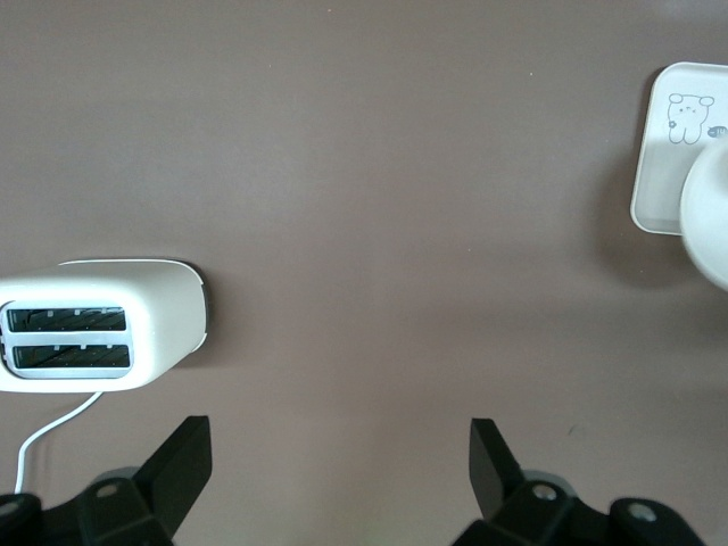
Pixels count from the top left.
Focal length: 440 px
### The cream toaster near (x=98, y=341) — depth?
49.0 centimetres

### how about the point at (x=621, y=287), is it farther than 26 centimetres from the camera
yep

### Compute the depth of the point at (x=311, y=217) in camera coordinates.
61.0 centimetres

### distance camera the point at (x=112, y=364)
51.0 centimetres

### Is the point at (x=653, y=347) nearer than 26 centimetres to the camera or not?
nope

